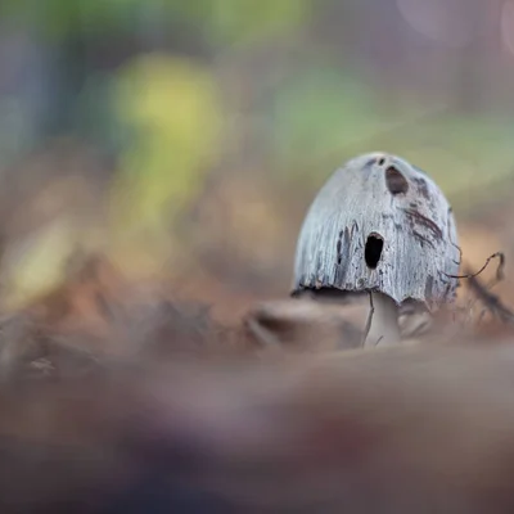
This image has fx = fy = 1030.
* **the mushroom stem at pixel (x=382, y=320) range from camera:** 28.3 cm
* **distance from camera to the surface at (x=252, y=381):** 15.4 cm
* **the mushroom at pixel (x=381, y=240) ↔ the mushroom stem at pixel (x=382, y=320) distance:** 2.3 cm
